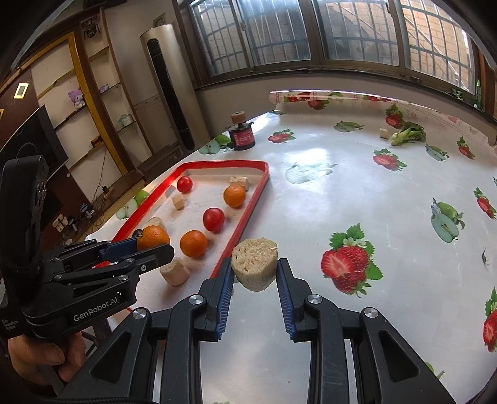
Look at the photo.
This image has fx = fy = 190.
In a horizontally flipped copy of this photo, which side of the small beige cube located at (383, 133) would the beige round block located at (255, 268) be on: left or right?
right
Suppose someone pokes the small beige cube located at (383, 133) so it slides right in the picture; does it go away from the centre or toward the centre of the frame?
away from the centre
